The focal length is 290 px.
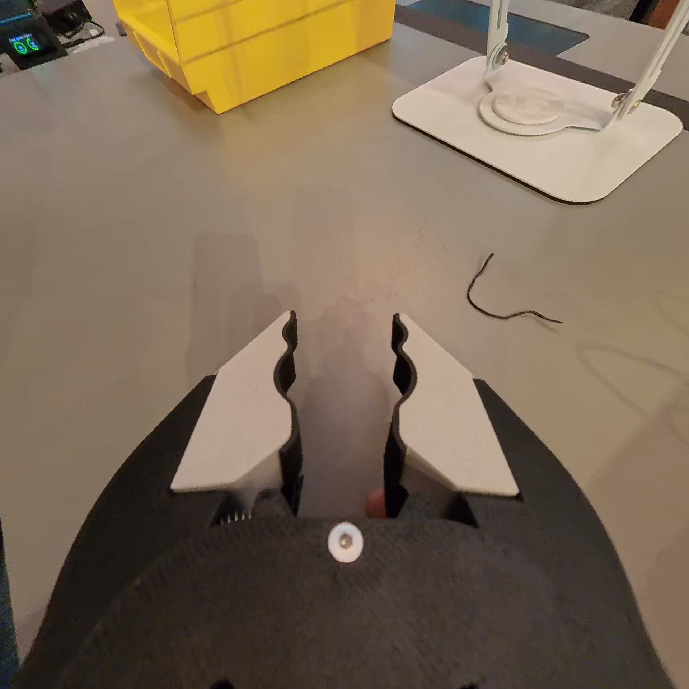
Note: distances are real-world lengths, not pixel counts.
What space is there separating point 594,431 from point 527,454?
12.2 centimetres

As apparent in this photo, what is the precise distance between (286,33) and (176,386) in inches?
15.28

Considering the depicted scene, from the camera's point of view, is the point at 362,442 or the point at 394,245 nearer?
the point at 362,442

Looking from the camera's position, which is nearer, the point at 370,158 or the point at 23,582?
the point at 23,582

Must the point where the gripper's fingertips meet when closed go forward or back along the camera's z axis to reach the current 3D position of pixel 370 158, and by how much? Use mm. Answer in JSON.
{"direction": "forward", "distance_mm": 122}

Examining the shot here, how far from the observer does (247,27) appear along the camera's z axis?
0.289m

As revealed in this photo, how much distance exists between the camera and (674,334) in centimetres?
17.3

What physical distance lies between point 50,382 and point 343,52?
0.471 metres

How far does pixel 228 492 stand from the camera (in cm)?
6.2

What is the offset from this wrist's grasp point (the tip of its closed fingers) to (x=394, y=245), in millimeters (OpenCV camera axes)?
(38, -61, 70)

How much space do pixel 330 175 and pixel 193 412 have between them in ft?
0.849

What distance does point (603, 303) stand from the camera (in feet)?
0.611

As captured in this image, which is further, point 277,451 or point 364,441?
point 364,441

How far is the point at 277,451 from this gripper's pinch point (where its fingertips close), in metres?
0.094

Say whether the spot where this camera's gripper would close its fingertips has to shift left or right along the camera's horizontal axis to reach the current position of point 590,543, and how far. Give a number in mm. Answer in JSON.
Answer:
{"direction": "right", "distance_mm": 45}

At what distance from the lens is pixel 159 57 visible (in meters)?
0.315

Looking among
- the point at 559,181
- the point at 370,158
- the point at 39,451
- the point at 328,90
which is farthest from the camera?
the point at 328,90

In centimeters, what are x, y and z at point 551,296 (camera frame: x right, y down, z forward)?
(13.7, -3.1, 19.1)

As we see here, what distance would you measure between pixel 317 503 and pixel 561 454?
128 mm

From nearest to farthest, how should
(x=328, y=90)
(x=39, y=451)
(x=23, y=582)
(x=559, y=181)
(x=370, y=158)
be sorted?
1. (x=23, y=582)
2. (x=39, y=451)
3. (x=559, y=181)
4. (x=370, y=158)
5. (x=328, y=90)

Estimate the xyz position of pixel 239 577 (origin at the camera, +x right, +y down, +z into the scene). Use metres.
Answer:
(-0.017, 0.037, 0.045)

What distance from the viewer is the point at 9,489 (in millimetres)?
160

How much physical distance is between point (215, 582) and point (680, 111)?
47.8 cm

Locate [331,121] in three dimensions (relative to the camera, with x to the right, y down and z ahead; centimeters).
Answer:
(-1.4, -23.9, 30.9)

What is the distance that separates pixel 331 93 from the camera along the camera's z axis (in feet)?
1.105

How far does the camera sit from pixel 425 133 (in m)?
0.287

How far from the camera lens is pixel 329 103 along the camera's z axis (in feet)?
1.069
